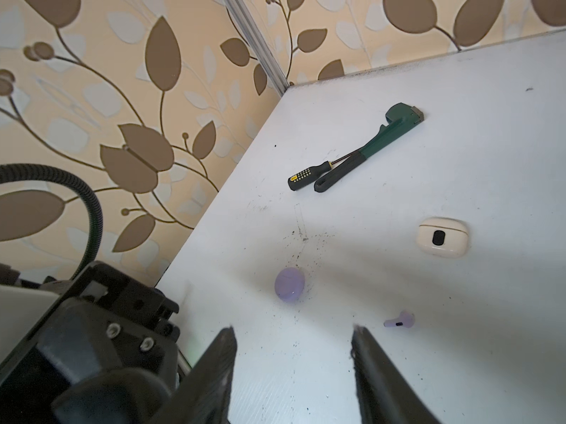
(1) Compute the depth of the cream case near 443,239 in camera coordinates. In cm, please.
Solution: 27.8 centimetres
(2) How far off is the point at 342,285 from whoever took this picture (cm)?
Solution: 34.1 centimetres
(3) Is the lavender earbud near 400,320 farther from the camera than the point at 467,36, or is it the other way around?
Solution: The point at 467,36
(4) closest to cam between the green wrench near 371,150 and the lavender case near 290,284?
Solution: The lavender case
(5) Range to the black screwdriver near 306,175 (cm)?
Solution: 46.7 centimetres
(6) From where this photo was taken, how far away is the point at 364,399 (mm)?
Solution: 82 millimetres
